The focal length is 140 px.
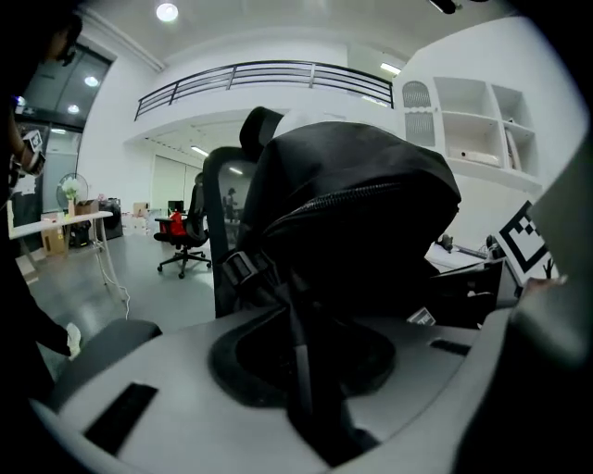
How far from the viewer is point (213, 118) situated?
2000mm

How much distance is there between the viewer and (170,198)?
3623mm

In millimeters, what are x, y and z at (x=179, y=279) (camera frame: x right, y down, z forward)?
(-1297, 465, 1232)

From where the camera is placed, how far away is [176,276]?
1.27m

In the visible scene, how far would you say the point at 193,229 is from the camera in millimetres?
1275

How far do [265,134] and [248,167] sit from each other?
96mm

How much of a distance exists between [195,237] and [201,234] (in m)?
0.08

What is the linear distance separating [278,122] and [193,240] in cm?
148.1

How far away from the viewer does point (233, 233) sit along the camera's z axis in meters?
0.31

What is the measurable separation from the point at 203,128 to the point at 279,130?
11.933 feet

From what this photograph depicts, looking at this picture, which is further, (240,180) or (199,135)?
(199,135)

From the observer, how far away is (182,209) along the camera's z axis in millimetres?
3871

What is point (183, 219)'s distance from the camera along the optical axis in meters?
1.23

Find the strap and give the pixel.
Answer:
[297,352]

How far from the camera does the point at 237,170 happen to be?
11.85 inches

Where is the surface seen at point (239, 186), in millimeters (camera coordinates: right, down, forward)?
(-137, -119, 306)
